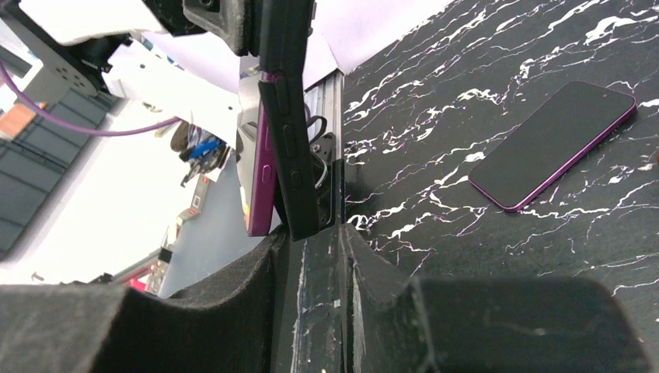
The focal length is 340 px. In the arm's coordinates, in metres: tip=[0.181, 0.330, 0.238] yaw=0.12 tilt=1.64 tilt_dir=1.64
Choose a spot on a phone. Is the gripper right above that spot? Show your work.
Phone: at (582, 113)
Spot straight below the gripper: (485, 358)
Gap right in the picture ≈ 0.164 m
Gap up in the picture ≈ 0.179 m
Picture right, in the arm's axes = (cos(yaw), sin(yaw)) = (cos(0.12), sin(0.12)) = (0.993, 0.120)
Picture up, in the arm's axes = (-sin(yaw), cos(yaw)) = (-0.120, 0.993)
Move = gap right × picture right + gap up × picture up = 0.164 × (0.993, 0.120) + 0.179 × (-0.120, 0.993) = (0.141, 0.197) m
Goal = tip + move = (0.181, 0.330) + (0.141, 0.197) = (0.322, 0.527) m
Length of the move = √(0.141² + 0.197²) = 0.242 m
Lined up (within 0.02 m)? 0.242 ≥ 0.02, so no
